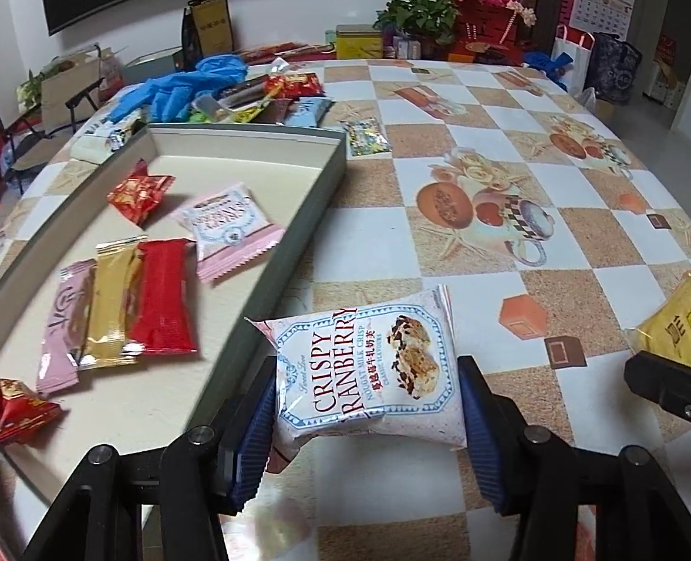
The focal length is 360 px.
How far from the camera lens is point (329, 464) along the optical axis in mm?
143

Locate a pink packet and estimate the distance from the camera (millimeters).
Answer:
[227,229], 205 millimeters

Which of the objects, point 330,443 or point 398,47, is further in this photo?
point 398,47

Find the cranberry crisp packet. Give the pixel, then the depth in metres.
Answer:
[368,372], 0.103 metres

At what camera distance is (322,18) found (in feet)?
4.169

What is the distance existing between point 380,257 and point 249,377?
0.344ft

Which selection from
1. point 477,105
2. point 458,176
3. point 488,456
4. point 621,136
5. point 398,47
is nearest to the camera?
point 488,456

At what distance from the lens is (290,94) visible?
36.7cm

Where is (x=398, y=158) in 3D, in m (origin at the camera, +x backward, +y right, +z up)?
(-0.290, 0.044, 0.103)

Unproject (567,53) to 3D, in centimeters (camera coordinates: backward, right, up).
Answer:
(-108.2, 91.8, 95.9)

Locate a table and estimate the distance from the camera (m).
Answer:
(494,155), 0.295 m

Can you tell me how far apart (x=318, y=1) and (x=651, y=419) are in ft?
5.547

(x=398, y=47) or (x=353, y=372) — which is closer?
(x=353, y=372)

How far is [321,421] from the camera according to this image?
96mm

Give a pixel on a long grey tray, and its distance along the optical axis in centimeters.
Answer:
(312, 202), 21.1 centimeters

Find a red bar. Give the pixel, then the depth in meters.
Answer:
(162, 296), 0.176 meters

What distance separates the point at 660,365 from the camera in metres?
0.097

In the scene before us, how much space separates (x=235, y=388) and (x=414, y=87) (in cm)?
39.9

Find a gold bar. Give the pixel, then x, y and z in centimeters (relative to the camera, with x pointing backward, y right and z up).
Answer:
(113, 308), at (-17.2, -13.0, -1.6)

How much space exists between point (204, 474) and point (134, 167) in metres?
0.284

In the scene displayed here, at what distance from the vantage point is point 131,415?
0.151m

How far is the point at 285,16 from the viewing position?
49.40 inches

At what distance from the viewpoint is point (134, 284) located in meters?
0.184
